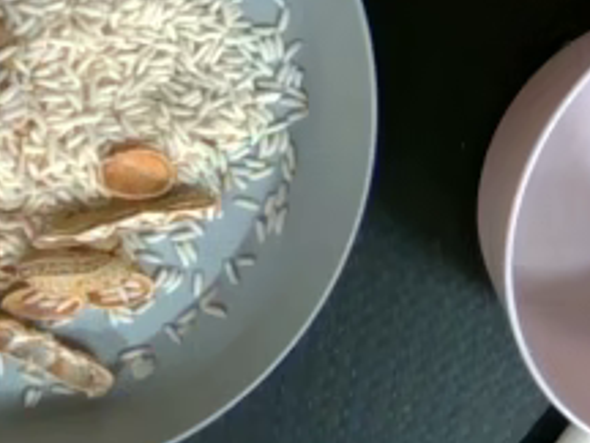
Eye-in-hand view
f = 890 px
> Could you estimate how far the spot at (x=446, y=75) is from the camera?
around 24.1 cm
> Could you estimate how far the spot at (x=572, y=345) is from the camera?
around 25.4 cm
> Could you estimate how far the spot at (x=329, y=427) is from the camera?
around 26.5 cm
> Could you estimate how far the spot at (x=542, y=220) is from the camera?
around 25.8 cm
